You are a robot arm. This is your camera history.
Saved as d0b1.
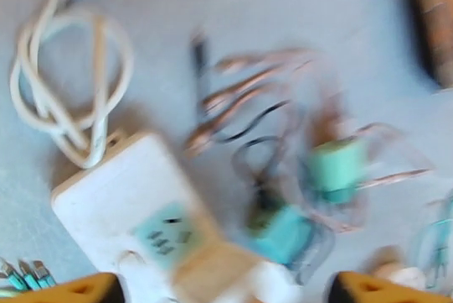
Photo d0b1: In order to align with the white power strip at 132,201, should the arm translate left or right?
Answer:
Left.
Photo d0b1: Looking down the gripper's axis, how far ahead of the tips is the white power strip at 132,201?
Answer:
9.4 centimetres.
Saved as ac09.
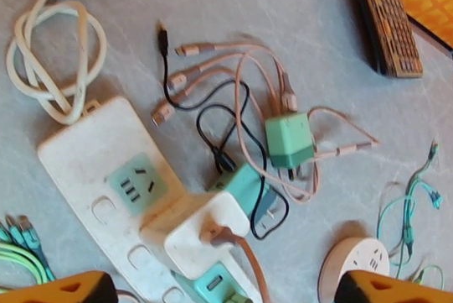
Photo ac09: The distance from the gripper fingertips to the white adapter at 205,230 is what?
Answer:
11.1 centimetres.
